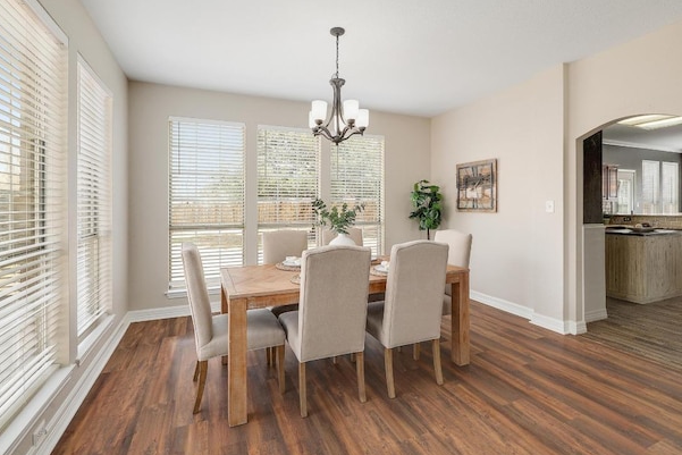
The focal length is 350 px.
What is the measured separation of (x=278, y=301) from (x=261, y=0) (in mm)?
2055

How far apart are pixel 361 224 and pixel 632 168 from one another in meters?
6.76

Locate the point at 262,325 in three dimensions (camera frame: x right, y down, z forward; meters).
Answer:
(-0.53, 0.66, 2.38)

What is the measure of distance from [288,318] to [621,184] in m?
8.31

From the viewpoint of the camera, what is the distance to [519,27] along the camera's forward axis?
111 inches

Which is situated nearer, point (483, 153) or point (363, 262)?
point (363, 262)

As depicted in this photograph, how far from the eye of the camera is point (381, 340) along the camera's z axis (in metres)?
2.43

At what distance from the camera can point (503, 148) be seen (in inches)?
169

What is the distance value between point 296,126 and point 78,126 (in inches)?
99.6

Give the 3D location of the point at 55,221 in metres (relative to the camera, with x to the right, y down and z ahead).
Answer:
(-1.77, -0.03, 2.15)

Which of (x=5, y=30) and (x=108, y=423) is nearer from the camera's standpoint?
(x=5, y=30)

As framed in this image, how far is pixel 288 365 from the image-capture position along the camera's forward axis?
2.85m

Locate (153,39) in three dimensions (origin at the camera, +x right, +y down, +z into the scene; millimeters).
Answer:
(-1594, -1601, 2992)

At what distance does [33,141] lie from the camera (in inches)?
75.4

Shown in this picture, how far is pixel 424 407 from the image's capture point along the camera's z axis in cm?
223

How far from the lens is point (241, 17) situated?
2.66m

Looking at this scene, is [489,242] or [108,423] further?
[489,242]

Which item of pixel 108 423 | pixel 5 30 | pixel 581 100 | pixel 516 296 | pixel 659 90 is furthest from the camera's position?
pixel 516 296

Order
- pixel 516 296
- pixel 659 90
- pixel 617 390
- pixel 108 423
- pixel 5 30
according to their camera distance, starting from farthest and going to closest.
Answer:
pixel 516 296
pixel 659 90
pixel 617 390
pixel 108 423
pixel 5 30

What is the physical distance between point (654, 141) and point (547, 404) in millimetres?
7922

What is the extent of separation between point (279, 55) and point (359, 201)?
2.32 metres

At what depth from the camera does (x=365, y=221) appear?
16.8 ft

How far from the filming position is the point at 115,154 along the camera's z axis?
11.0ft
